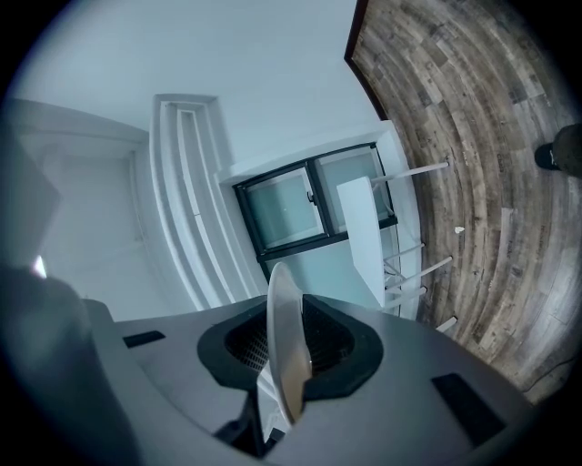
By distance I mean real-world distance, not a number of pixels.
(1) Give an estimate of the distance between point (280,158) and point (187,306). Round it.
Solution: 2.0 m.
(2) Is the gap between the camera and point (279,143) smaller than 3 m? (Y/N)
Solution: Y.
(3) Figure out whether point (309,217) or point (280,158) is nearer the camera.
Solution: Point (280,158).
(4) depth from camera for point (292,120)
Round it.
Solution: 1.1 m.
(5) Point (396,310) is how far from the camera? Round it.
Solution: 1.6 m.
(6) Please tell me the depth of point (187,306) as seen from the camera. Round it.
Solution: 1.3 m.
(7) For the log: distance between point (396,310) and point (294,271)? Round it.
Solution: 1.7 m.
